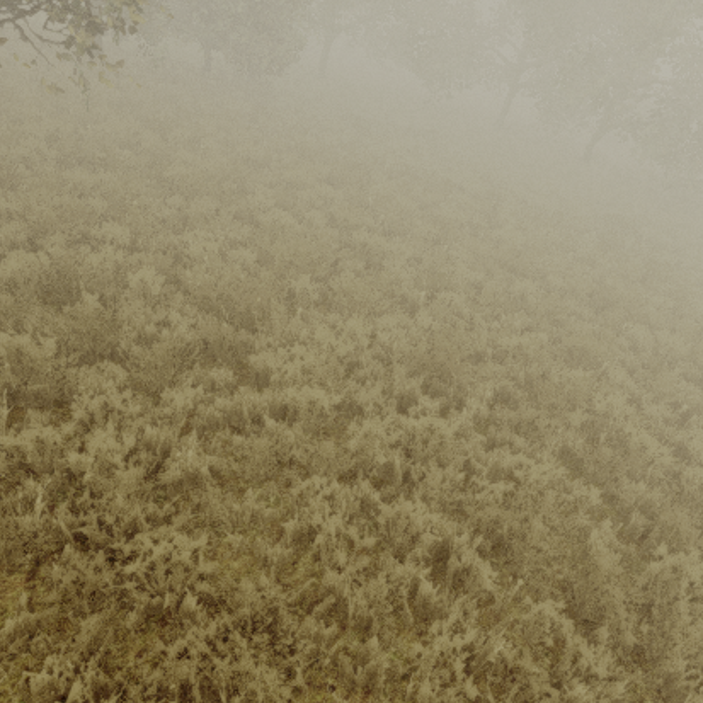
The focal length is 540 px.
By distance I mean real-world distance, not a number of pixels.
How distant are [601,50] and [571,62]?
259cm

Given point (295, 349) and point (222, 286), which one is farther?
point (222, 286)

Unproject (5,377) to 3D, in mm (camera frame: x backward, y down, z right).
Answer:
(-5434, 240, -3228)

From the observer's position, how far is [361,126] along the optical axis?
19007 millimetres

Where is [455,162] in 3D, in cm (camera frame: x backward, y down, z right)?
(-1826, -641, 358)

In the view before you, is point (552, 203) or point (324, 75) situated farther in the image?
point (324, 75)

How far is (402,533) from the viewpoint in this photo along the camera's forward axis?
4.65 metres

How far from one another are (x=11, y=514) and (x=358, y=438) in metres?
2.89

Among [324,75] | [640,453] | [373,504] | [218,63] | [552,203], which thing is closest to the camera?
[373,504]

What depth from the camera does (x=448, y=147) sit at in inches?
806

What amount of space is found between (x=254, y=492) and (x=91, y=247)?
5.37 metres

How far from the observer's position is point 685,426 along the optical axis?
715 centimetres

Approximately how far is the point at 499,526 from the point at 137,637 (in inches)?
118

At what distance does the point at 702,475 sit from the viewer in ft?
18.4

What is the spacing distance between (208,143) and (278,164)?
1.82 metres

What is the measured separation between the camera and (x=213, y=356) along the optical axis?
690 cm

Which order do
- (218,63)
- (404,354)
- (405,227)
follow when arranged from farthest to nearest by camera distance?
1. (218,63)
2. (405,227)
3. (404,354)

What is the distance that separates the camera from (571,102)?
62.6ft

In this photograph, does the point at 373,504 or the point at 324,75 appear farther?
the point at 324,75

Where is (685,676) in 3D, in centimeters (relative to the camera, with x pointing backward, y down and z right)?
(-398, 250, 257)

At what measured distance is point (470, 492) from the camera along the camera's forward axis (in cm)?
527

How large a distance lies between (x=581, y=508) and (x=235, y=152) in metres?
11.6

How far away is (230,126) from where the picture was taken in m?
15.6
